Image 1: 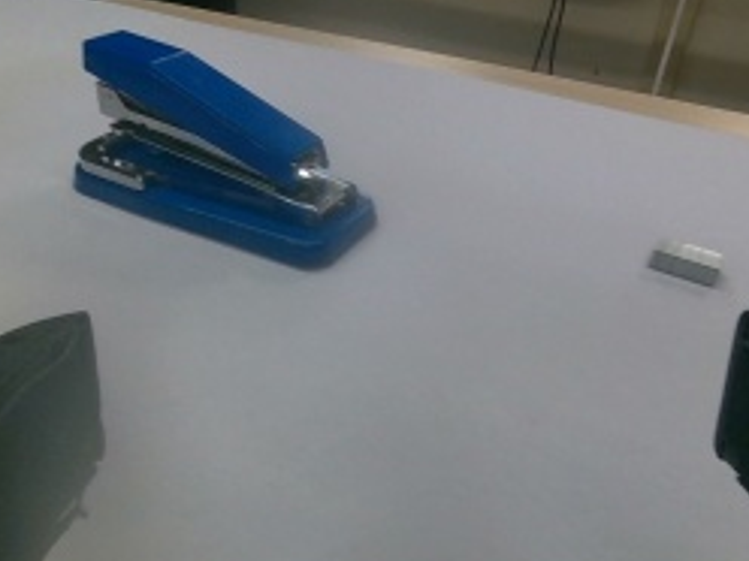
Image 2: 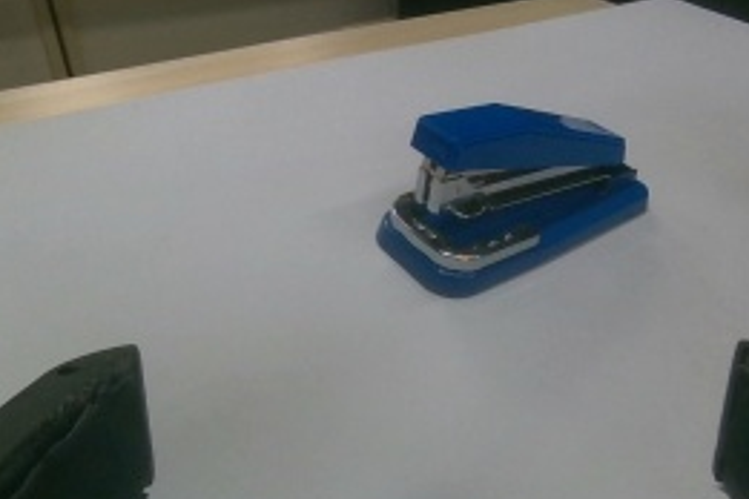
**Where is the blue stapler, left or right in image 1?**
Left

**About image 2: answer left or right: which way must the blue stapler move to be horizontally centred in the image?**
Left

